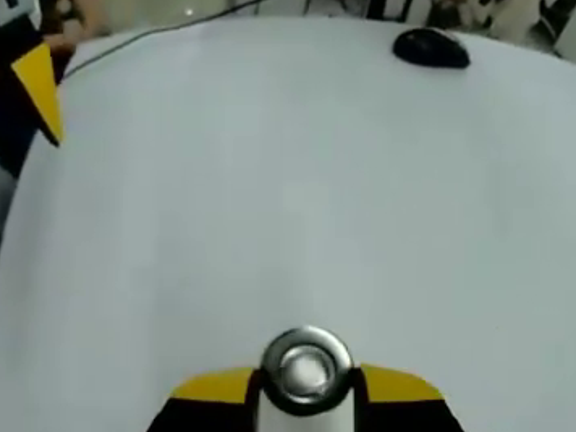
Q1. camera to the washer at [272, 371] distance pls
In cm, please. Just the number.
A1. 12

Q2. camera to the spot at pixel [342, 272] distance pls
In cm, please. Just the number.
A2. 23

Q3. camera to the spot at pixel [492, 167] distance pls
In cm, please. Just the number.
A3. 30

